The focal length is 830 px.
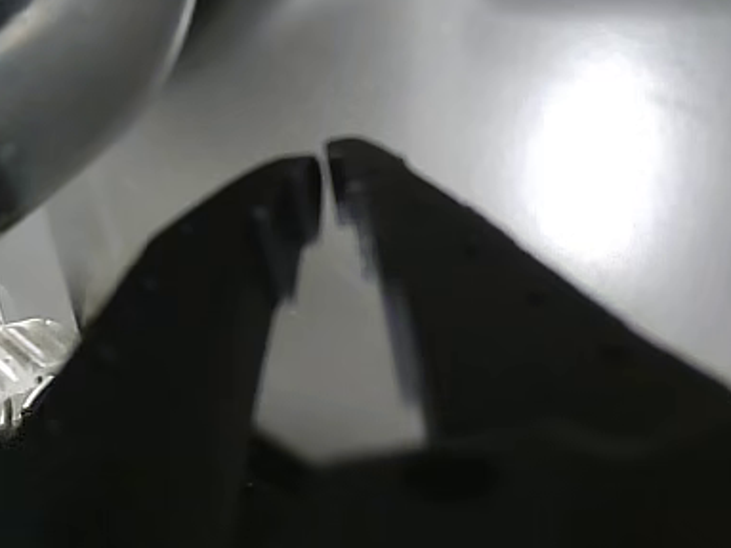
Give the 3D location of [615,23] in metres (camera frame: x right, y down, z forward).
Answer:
(0.039, -0.039, 0.119)

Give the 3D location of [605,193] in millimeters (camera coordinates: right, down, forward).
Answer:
(43, -14, 142)

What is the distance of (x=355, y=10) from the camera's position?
15.0 centimetres

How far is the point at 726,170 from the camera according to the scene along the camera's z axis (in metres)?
0.123

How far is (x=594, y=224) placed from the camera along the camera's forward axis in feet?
0.486

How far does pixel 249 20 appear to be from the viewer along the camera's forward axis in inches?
6.59

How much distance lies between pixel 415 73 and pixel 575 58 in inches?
1.34

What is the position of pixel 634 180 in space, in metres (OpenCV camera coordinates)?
(0.046, -0.016, 0.136)

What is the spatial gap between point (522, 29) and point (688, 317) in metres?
0.063

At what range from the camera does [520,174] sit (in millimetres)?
152

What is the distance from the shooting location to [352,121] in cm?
16.9

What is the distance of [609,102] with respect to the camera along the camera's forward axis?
130 millimetres

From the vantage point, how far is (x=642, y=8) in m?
0.115

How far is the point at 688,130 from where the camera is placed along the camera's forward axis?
123 millimetres
